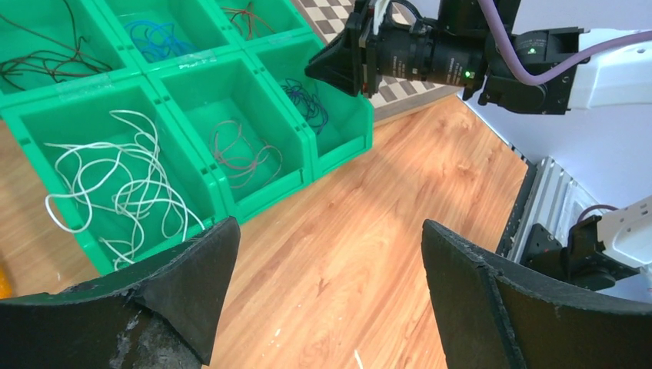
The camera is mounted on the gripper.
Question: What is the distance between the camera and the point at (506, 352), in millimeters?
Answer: ~78 millimeters

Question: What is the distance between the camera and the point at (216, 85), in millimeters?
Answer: ~420 millimeters

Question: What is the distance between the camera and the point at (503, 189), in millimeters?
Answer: ~636 millimeters

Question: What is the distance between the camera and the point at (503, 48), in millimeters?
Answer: ~292 millimeters

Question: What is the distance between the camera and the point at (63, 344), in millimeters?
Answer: ~54 millimeters

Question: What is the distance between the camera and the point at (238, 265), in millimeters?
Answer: ~381 millimeters

